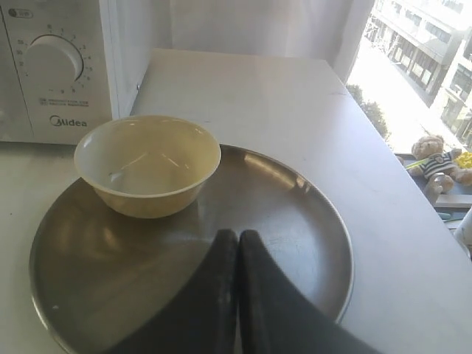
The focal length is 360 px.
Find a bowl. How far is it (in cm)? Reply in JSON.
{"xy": [148, 165], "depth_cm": 36.0}
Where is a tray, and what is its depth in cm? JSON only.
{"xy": [107, 268], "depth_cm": 25.8}
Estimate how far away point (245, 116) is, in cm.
50.2
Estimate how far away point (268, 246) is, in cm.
28.8
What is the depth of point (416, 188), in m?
0.384
